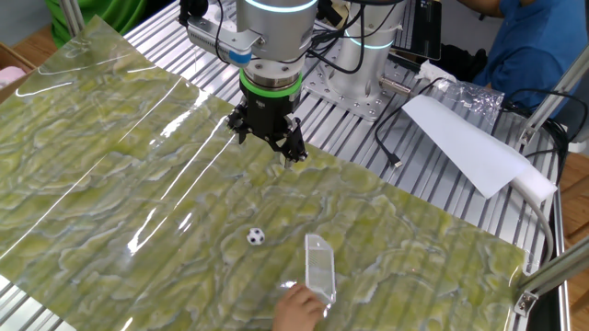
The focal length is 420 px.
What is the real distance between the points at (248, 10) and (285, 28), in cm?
4.8
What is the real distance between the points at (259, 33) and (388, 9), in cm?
55.2
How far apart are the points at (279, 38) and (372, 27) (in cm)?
55.3
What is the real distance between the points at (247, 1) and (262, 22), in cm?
2.8
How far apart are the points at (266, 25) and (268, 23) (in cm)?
0.4
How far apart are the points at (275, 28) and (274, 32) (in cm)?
0.6
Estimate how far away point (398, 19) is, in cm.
98.3
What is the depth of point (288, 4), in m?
0.457
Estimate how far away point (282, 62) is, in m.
0.525
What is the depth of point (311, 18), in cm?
50.2
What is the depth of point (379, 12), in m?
0.948
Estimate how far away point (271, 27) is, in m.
0.481
